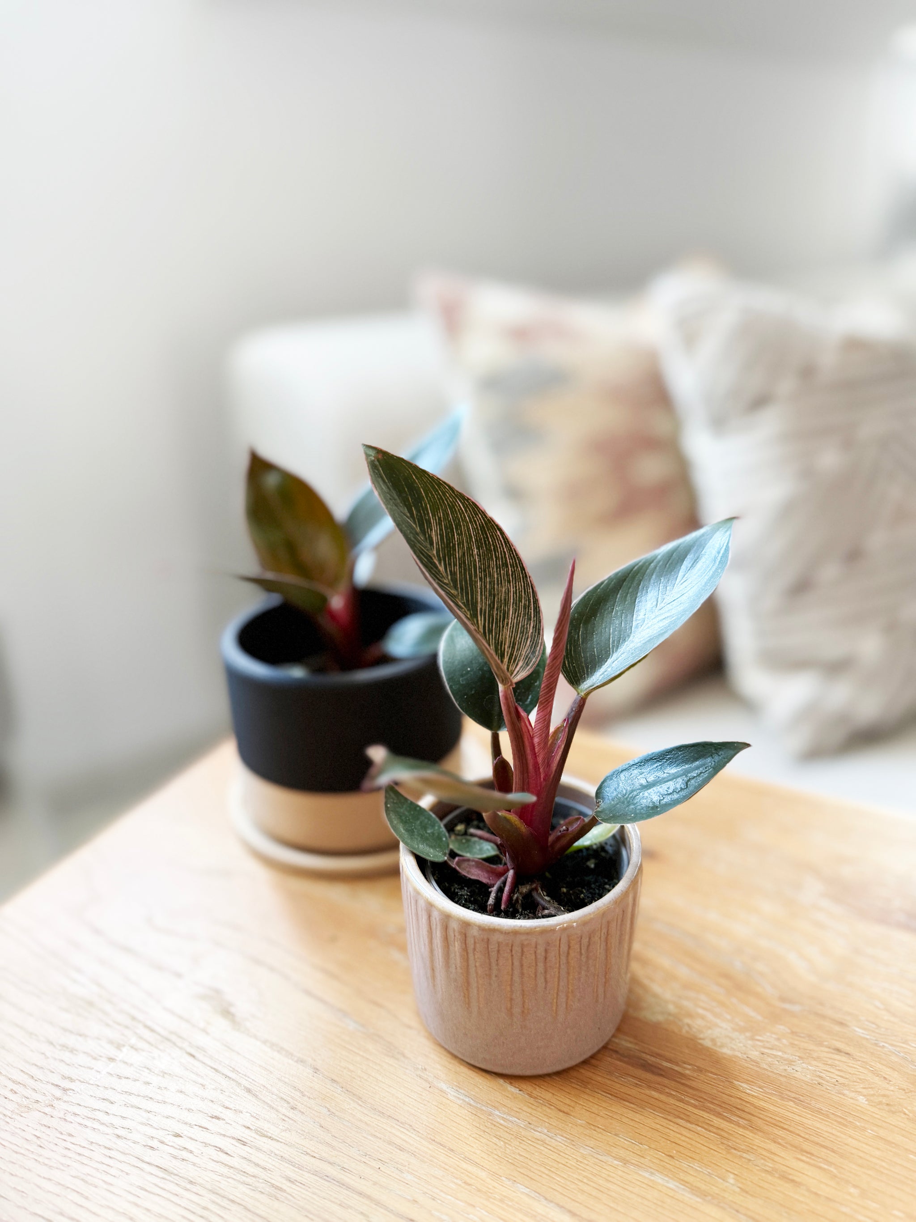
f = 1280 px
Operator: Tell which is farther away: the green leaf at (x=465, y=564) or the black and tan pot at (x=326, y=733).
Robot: Looks like the black and tan pot.
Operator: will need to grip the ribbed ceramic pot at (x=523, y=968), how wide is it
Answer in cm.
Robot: Best guess: 8.9 cm.
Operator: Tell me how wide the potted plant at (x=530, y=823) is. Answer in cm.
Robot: Around 15.2 cm across.
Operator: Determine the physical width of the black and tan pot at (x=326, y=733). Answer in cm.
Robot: Looks like 11.4 cm.
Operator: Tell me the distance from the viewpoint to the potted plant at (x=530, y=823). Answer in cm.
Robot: Estimated at 53.4 cm.
